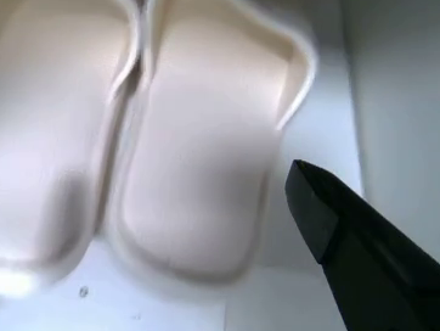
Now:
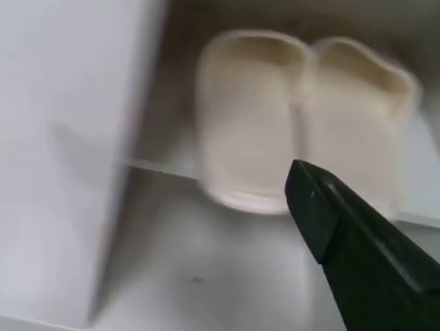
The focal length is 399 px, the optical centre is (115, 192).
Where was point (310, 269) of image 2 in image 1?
[228, 289]
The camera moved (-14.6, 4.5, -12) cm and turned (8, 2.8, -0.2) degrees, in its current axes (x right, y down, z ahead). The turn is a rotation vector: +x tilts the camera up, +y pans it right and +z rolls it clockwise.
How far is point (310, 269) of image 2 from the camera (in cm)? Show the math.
Same point in image 1: (228, 289)
Lens distortion: small
Corrected for the turn = (228, 289) rotated by (-8, -2.8, 0.2) degrees = (211, 349)
Shift in x = 211 − 310 = -99 px
Pixels from centre = 211 − 115 = 96 px
Depth = (focal length × move right − pixels from centre × move ahead) ÷ shift = (399 × (-14.6) − 96 × (-12)) ÷ (-99) = (-5825.4 − (-1152)) ÷ (-99) = -4673.4 ÷ (-99) = 47.2 cm
